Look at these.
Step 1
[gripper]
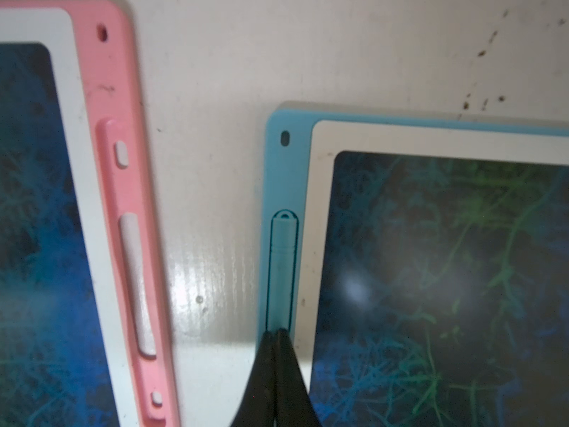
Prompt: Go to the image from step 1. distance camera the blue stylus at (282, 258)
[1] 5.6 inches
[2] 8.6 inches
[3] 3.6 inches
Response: [3]

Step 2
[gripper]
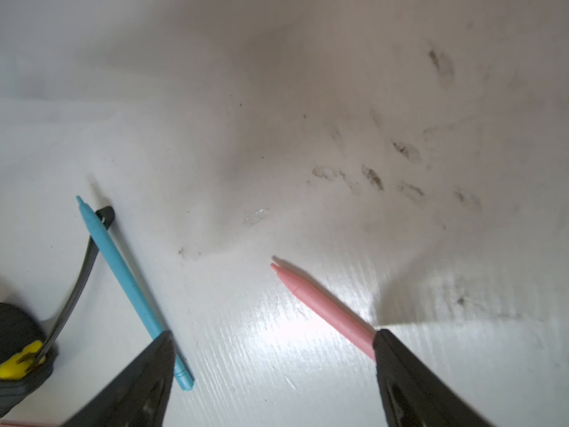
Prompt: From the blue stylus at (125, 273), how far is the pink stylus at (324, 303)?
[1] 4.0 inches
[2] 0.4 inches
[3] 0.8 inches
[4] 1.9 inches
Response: [1]

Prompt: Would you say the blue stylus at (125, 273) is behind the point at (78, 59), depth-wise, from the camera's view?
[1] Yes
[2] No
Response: [1]

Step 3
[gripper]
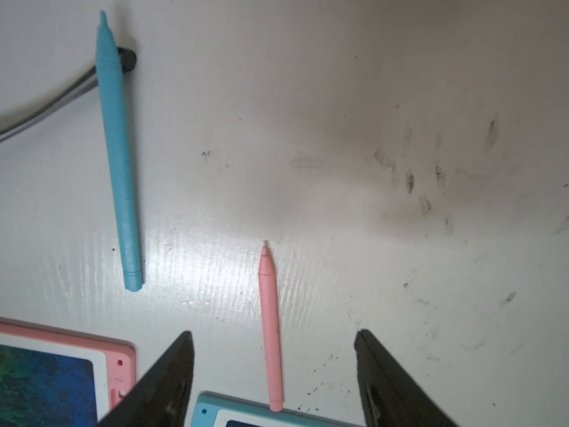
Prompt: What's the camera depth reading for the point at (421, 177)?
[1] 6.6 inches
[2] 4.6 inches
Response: [2]

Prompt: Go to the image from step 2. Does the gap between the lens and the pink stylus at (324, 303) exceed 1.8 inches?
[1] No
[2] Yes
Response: [2]

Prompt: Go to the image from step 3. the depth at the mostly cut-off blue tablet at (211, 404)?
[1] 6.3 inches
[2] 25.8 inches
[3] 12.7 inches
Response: [1]

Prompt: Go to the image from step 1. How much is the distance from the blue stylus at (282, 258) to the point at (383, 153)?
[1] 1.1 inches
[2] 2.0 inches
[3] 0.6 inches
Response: [2]

